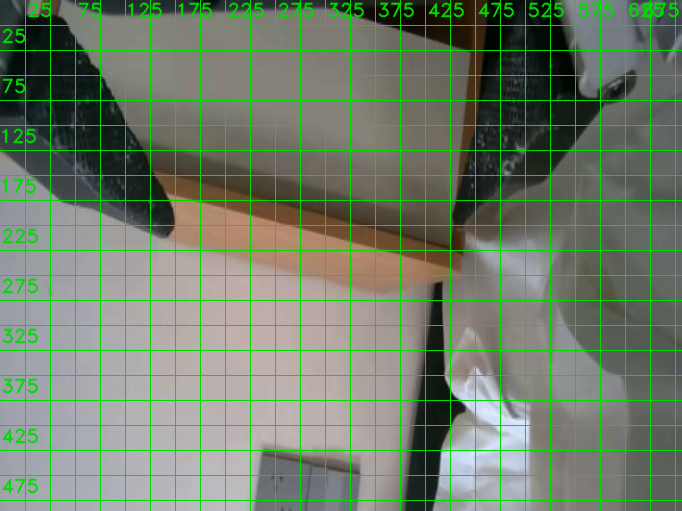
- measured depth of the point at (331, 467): 59 centimetres.
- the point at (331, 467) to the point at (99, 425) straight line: 38 centimetres.
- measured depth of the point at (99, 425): 55 centimetres.
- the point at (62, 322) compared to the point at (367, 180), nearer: The point at (367, 180).
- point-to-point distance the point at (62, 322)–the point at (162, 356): 17 centimetres.
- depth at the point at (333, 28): 32 centimetres.
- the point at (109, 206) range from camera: 9 centimetres.
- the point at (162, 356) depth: 58 centimetres.
